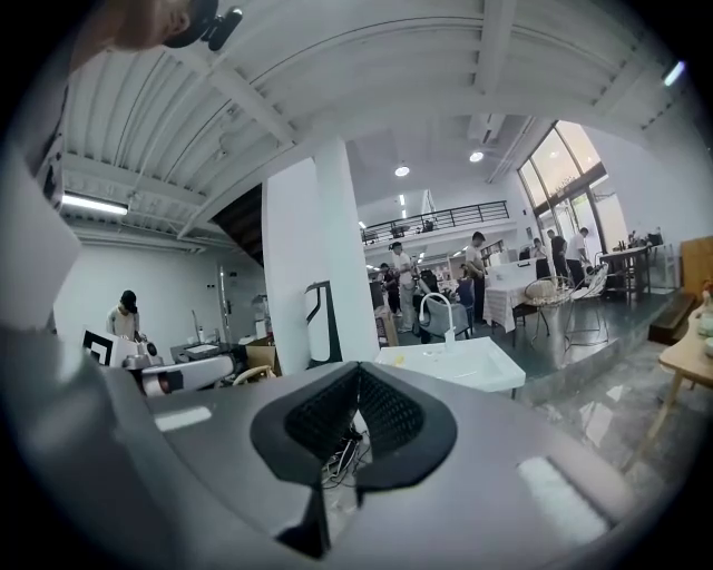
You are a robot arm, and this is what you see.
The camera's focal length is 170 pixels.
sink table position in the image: (479, 369)
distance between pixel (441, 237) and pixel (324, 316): 6.33 m
